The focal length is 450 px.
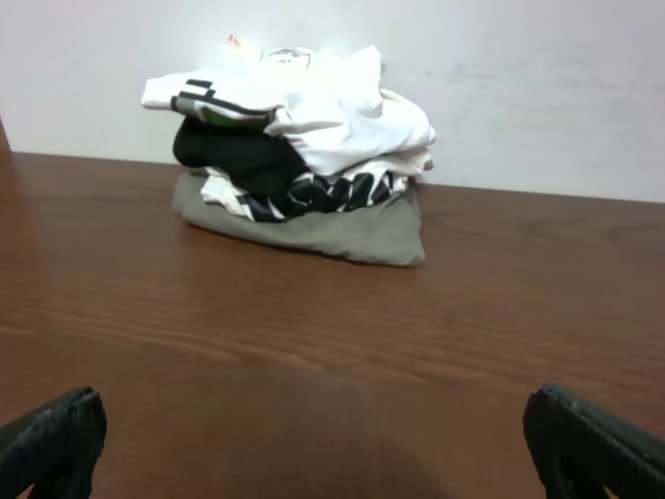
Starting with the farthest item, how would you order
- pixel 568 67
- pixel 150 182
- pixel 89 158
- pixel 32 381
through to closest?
1. pixel 89 158
2. pixel 150 182
3. pixel 568 67
4. pixel 32 381

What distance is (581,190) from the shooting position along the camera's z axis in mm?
593

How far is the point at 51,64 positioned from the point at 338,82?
0.40m

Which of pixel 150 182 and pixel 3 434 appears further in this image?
pixel 150 182

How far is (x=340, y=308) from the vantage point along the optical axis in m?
0.38

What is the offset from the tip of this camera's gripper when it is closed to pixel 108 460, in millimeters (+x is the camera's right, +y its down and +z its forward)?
(-124, 87, 157)

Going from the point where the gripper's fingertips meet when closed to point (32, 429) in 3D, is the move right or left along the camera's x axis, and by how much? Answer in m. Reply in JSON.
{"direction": "left", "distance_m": 0.045}

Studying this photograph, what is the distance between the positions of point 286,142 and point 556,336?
28.3 cm

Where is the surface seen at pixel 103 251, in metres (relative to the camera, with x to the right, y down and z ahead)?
(-0.225, 0.002, 0.433)

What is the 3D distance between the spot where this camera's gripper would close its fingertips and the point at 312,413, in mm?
206

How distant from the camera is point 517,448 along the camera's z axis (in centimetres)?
27.5

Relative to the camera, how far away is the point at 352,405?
295 millimetres

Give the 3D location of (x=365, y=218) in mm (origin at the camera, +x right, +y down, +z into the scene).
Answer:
(31, -30, 439)

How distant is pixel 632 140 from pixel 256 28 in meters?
0.47

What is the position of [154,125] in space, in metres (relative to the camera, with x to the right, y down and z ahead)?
(-0.241, -0.168, 0.599)

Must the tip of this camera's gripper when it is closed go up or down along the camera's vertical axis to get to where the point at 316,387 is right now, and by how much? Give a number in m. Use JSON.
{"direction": "down", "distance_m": 0.060}

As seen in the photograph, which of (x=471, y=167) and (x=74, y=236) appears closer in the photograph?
(x=74, y=236)

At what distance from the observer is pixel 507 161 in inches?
22.93

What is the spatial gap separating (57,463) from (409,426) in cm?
24.0

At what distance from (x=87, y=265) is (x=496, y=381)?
0.36 m

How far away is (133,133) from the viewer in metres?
0.61

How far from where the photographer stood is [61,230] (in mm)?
462

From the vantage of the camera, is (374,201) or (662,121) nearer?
(374,201)

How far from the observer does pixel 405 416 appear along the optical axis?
0.953ft

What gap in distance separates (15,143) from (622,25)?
790mm

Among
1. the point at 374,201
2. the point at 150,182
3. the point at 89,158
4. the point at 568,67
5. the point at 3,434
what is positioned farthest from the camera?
the point at 89,158

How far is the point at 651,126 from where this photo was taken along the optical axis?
1.791 ft
